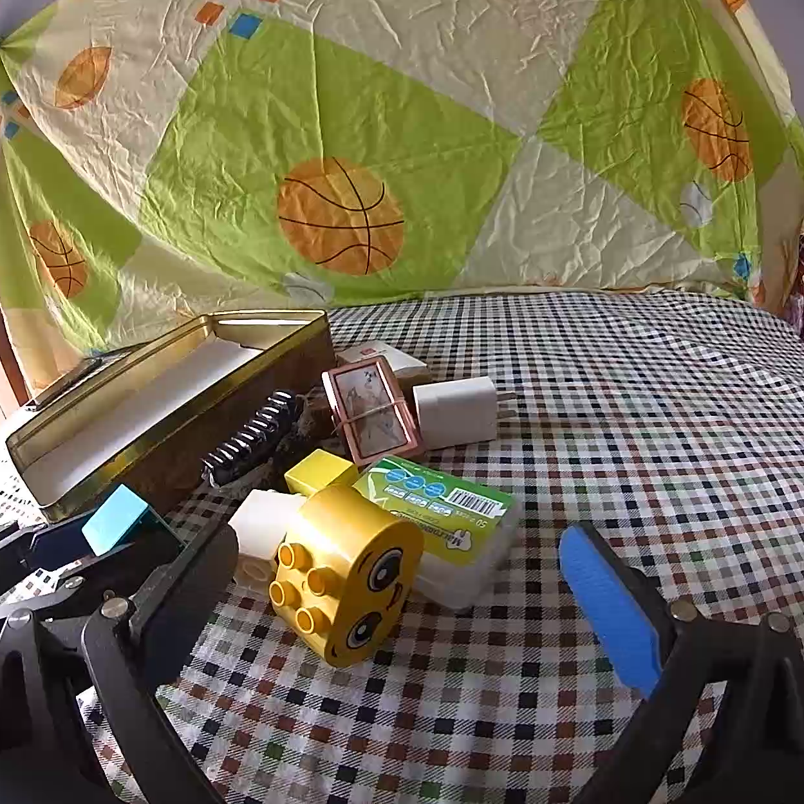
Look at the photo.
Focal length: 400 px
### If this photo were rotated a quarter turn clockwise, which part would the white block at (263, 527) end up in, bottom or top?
top

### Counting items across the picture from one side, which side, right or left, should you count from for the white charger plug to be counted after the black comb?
left

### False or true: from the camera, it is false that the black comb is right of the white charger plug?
true

